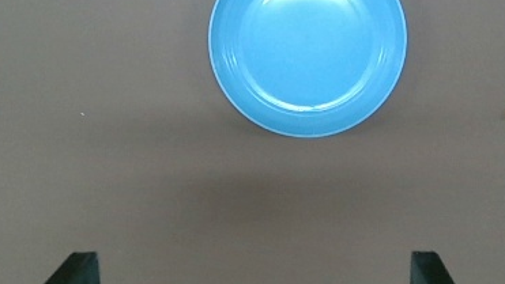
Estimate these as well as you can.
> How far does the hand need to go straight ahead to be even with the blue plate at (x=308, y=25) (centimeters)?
Roughly 38.6 cm ahead of the tips.
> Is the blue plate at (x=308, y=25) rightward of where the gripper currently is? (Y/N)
Y
